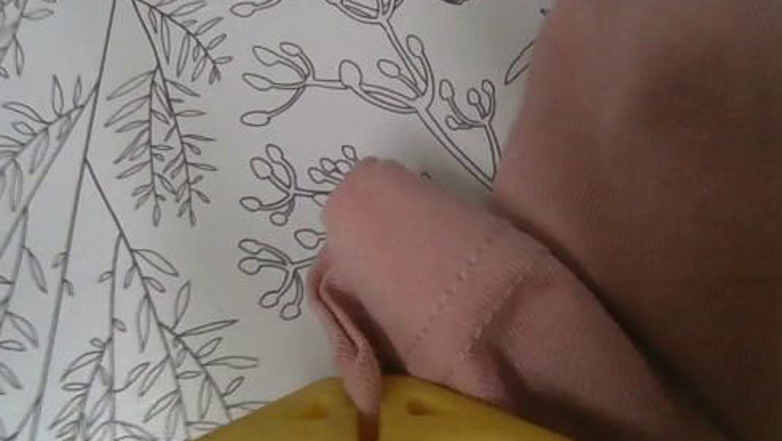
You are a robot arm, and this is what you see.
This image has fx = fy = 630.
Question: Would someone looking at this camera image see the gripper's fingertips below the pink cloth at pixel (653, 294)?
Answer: Yes.

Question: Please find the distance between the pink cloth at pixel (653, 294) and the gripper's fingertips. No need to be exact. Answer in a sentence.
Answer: It measures 45 mm.

